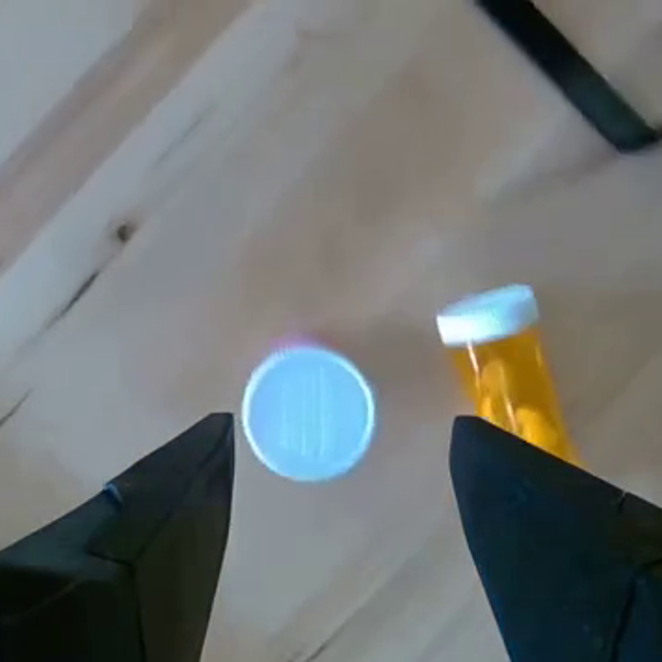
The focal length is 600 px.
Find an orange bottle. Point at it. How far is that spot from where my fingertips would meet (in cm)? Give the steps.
Where the fingertips would meet: at (355, 445), depth: about 11.0 cm
Orange bottle: at (516, 378), depth: about 16.9 cm
Ahead = object depth - fingertip depth = 16.9 - 11.0 = 5.9 cm
Right of the fingertips: about 5.1 cm
Down from the fingertips: about -0.8 cm
Total distance = sqrt(ahead^2 + right^2 + down^2) = sqrt(5.9^2 + 5.1^2 + (-0.8)^2) = 7.8 cm
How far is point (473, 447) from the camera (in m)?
0.096
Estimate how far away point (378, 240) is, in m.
0.178
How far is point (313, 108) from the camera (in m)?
0.173
